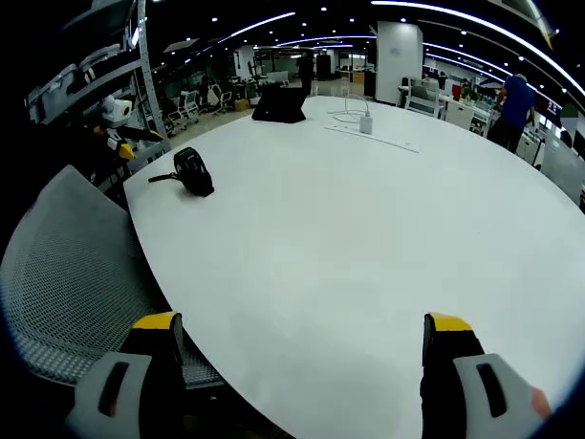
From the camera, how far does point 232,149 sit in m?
0.53

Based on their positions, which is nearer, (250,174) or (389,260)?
(389,260)

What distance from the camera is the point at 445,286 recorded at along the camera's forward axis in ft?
0.62

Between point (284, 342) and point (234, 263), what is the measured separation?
0.391 ft

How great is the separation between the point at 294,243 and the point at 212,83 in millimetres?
5651

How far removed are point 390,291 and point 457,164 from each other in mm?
472

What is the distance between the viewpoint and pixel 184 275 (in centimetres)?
23.8

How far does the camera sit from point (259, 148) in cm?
51.2

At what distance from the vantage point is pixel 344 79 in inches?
192.90

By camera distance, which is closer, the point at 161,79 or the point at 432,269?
the point at 432,269

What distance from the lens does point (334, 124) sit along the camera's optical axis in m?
0.62

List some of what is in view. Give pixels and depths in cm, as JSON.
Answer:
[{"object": "tape measure", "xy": [192, 171], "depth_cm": 34.1}]

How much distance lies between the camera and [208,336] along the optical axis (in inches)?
7.00

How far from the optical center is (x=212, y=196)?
0.36m

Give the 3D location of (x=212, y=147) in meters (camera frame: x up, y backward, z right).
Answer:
(0.224, -0.573, -0.250)

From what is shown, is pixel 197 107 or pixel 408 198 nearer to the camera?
pixel 408 198

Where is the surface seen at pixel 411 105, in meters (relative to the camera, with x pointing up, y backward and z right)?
(1.575, -2.121, 1.625)
